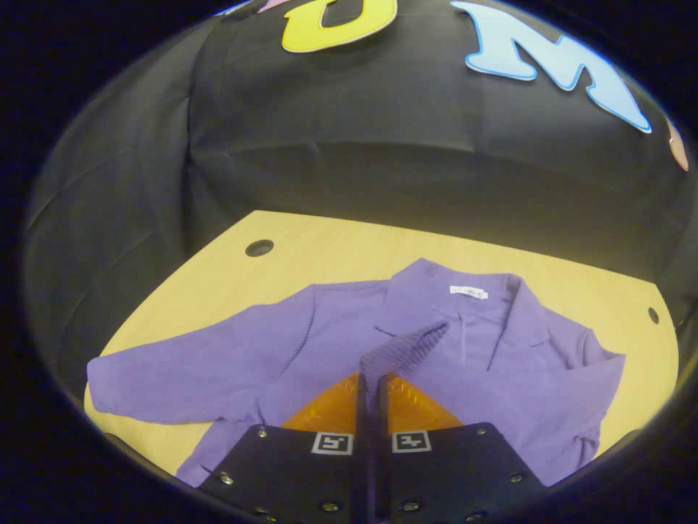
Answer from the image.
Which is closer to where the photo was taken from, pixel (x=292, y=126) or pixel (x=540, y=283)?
Pixel (x=540, y=283).
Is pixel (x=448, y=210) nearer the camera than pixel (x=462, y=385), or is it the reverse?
Pixel (x=462, y=385).
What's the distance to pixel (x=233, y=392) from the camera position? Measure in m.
Approximately 0.18 meters.
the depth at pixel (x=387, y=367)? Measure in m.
Approximately 0.14 meters.
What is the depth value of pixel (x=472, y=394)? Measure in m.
Approximately 0.15 meters.
